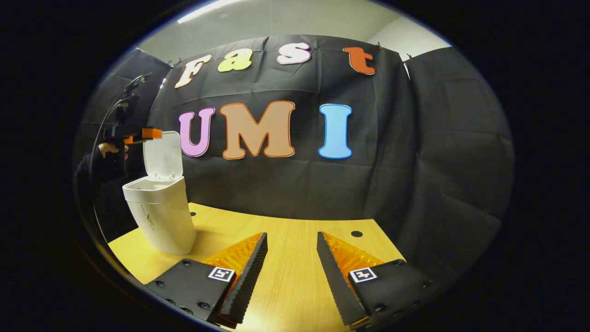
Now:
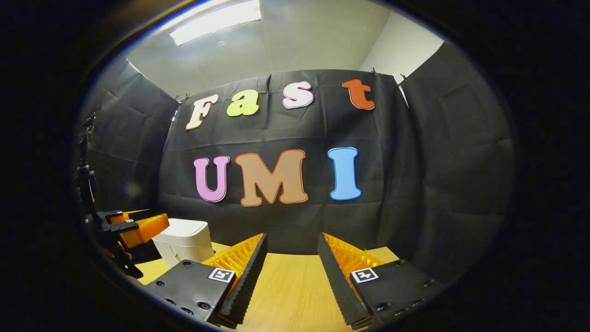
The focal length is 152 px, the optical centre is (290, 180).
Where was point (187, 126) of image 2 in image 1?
[176, 85]
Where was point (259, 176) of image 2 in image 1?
[244, 127]
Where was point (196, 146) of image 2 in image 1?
[183, 102]
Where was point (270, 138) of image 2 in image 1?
[259, 90]
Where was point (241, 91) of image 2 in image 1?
[235, 50]
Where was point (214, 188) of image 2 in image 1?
[196, 141]
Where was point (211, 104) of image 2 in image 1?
[203, 63]
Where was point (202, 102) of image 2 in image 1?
[194, 62]
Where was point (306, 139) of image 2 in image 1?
[298, 92]
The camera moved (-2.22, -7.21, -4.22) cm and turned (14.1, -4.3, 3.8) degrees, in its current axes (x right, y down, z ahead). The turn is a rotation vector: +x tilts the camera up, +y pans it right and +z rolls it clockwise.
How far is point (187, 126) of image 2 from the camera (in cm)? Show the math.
Same point in image 1: (176, 85)
Lens distortion: too large to triangulate
Estimated depth ≈ 91.6 cm
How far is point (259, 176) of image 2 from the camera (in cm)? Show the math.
Same point in image 1: (244, 127)
Lens distortion: too large to triangulate
Estimated depth ≈ 76.5 cm
